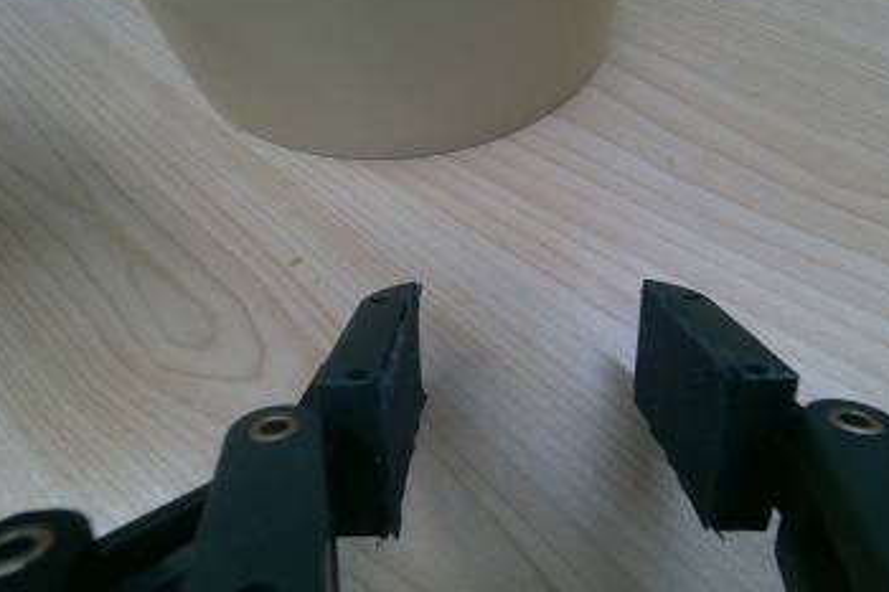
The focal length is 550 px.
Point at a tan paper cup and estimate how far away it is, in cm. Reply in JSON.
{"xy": [359, 69], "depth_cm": 11.9}
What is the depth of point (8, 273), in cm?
12.5
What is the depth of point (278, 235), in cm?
13.0
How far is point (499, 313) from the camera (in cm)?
11.9
